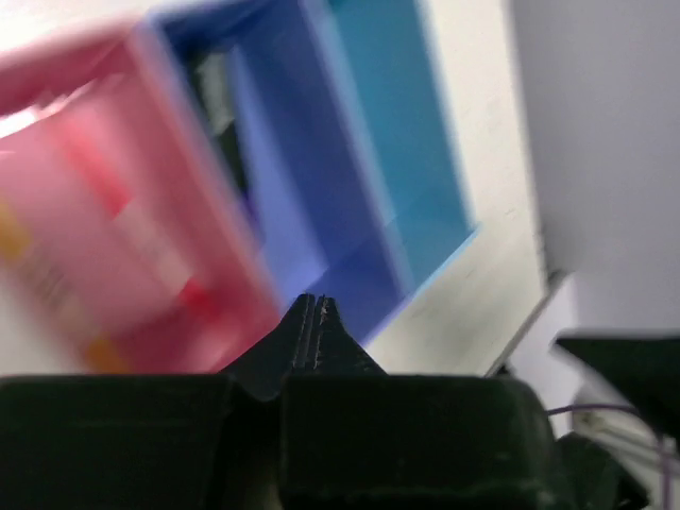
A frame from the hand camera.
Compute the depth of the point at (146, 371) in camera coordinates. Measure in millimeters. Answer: 214 millimeters.
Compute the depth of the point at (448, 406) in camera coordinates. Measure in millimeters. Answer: 33 millimeters.
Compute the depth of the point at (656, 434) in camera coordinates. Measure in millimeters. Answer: 223 millimeters.
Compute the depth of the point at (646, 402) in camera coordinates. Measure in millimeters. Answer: 217 millimeters.
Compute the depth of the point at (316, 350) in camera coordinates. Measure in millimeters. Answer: 94 millimeters.
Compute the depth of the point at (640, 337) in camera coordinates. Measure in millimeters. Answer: 208 millimeters.
